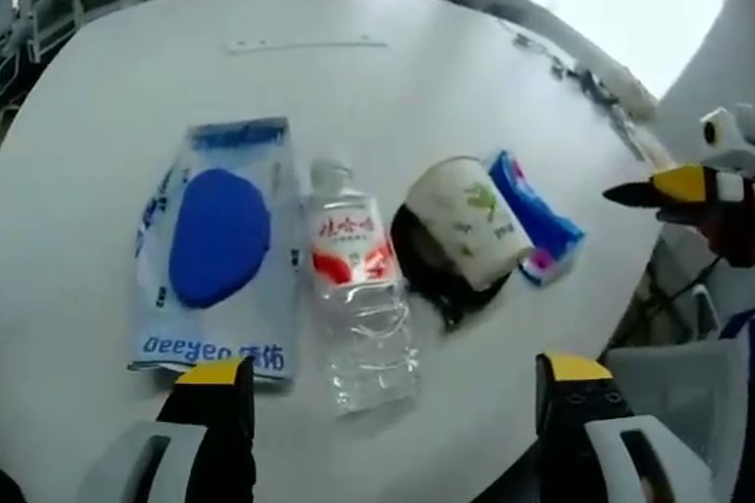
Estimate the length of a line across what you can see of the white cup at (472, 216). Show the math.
True size ≈ 5.3 cm
Edges: (440, 243), (500, 195)
Size in pixels = √((500 − 440)² + (243 − 195)²) = 77 px
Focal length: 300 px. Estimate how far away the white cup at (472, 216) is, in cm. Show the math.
Distance = focal length × true size / size in pixels = 300 × 5.3 / 77 = 20.6 cm
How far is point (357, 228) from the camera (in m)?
0.172
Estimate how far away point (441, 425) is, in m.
0.170
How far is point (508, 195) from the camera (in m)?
0.283
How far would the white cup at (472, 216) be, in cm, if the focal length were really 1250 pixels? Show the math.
Distance = focal length × true size / size in pixels = 1250 × 5.3 / 77 = 86.0 cm
